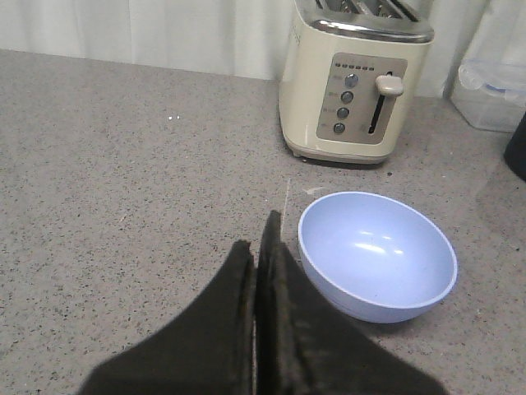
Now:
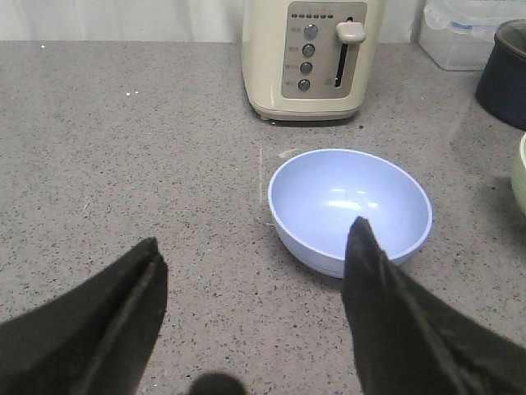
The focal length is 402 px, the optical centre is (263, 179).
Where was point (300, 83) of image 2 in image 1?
[335, 126]
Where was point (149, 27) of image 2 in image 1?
[196, 58]
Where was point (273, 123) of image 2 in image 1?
[304, 161]
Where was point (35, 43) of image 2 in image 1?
[88, 61]
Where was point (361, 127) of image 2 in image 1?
[389, 173]
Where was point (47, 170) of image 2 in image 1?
[89, 181]
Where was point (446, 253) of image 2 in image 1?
[467, 309]
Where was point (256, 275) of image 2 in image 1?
hidden
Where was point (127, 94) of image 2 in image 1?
[169, 118]
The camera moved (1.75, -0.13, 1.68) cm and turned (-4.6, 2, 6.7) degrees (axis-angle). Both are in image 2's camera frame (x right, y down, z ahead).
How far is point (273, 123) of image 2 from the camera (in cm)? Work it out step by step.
Match in image 1: (304, 161)
Lens distortion: small
Corrected for the turn = (304, 161) rotated by (4.6, -2, -6.7) degrees = (286, 125)
Shift in x = 286 − 273 = 13 px
Pixels from centre = 286 − 263 = 23 px
Depth = (focal length × move right − pixels from centre × move ahead) ÷ shift = (402 × 1.75 − 23 × 1.68) ÷ 13 = (703.5 − 38.64) ÷ 13 = 664.86 ÷ 13 = 51.1 cm
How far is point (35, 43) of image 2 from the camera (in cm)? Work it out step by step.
Match in image 1: (88, 61)
Lens distortion: small
Corrected for the turn = (88, 61) rotated by (4.6, -2, -6.7) degrees = (51, 46)
Shift in x = 51 − 35 = 16 px
Pixels from centre = 51 − 263 = -212 px
Depth = (focal length × move right − pixels from centre × move ahead) ÷ shift = (402 × 1.75 − (-212) × 1.68) ÷ 16 = (703.5 − (-356.16)) ÷ 16 = 1059.66 ÷ 16 = 66.2 cm
